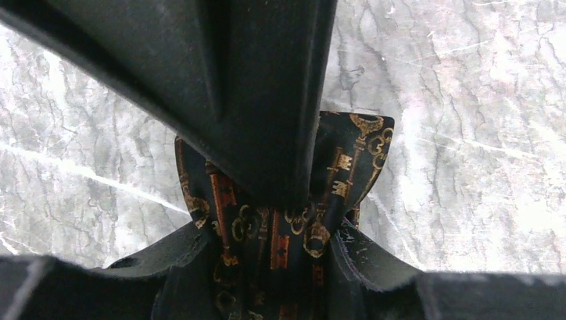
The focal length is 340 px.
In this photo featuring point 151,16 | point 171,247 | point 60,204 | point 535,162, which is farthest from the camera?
point 60,204

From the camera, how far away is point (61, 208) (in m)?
0.17

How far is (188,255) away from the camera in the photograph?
0.08 meters

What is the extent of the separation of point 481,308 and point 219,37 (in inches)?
2.38

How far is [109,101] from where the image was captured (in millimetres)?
173

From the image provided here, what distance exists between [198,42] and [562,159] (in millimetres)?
163

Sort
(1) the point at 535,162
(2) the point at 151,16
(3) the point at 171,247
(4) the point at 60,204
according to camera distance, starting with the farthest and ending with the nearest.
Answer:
(4) the point at 60,204
(1) the point at 535,162
(3) the point at 171,247
(2) the point at 151,16

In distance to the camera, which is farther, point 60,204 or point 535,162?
point 60,204

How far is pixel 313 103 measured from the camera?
2.96 inches

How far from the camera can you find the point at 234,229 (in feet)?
0.32

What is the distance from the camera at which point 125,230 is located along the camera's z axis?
0.545 ft

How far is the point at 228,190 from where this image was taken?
9.8cm

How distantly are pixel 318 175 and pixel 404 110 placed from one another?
77 millimetres

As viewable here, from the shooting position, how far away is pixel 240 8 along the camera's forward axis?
62mm

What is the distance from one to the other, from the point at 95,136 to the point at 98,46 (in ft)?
0.39

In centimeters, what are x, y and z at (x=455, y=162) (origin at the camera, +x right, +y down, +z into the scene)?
(7.8, 0.1, 15.1)

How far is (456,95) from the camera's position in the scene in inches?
6.03

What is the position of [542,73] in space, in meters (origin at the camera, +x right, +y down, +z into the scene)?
(0.118, -0.039, 0.149)

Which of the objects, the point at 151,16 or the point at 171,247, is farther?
the point at 171,247

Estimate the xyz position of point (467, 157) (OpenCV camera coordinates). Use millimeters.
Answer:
(84, -1, 150)

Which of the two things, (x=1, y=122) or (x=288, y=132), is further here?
(x=1, y=122)

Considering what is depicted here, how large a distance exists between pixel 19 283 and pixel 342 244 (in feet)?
0.23
